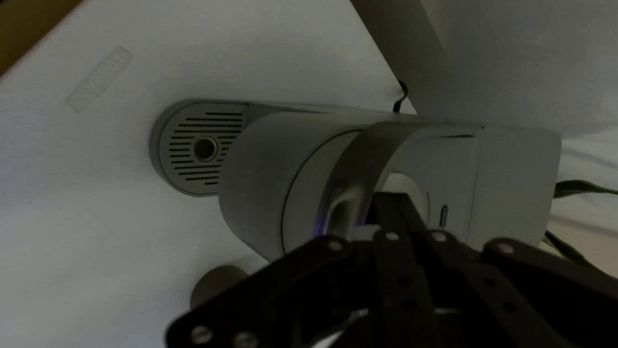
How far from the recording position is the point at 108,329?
467mm

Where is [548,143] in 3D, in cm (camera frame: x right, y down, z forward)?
(20.5, -2.6, 33.8)

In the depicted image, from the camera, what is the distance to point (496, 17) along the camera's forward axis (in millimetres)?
693

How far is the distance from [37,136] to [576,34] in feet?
2.444

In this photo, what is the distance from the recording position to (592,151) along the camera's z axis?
77.7cm

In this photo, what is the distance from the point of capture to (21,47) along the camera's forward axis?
37.3cm

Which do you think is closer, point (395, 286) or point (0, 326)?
point (395, 286)

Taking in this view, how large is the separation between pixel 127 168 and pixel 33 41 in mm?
144

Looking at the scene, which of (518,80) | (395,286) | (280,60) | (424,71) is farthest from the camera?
(424,71)

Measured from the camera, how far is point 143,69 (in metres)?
0.430

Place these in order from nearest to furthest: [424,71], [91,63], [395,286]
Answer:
1. [395,286]
2. [91,63]
3. [424,71]

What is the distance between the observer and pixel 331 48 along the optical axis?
564 millimetres

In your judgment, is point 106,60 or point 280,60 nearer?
point 106,60

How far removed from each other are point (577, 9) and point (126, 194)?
0.680 metres

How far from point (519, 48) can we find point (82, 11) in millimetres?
674

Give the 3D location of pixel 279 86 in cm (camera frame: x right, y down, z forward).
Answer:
(-3.9, -11.4, 52.9)

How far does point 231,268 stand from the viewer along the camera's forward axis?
0.525 metres

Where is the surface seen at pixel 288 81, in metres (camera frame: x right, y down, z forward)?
(-0.027, -0.122, 0.535)

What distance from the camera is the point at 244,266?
0.554 m

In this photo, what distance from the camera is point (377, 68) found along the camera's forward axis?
0.622 m

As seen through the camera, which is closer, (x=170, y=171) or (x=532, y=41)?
(x=170, y=171)

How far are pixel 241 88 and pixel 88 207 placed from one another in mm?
215

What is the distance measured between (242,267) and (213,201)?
10.7 cm
